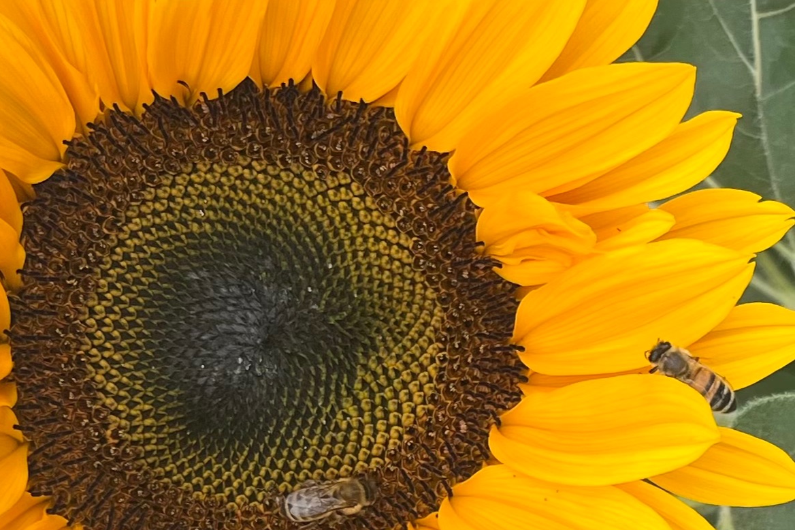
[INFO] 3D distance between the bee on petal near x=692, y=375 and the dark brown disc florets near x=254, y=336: 62 millimetres
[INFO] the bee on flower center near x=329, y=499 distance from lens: 208 millimetres
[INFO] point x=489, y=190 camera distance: 207 millimetres
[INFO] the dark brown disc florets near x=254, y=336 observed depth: 207 millimetres
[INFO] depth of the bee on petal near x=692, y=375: 195 millimetres
